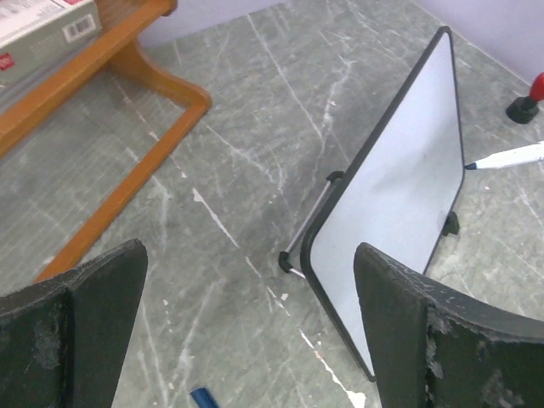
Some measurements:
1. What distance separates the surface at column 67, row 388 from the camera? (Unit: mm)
89 millimeters
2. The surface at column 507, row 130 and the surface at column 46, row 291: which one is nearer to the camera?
the surface at column 46, row 291
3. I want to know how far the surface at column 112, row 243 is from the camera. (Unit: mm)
416 millimeters
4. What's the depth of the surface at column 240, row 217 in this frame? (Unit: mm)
451 millimeters
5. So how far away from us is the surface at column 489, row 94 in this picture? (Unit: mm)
624 millimeters
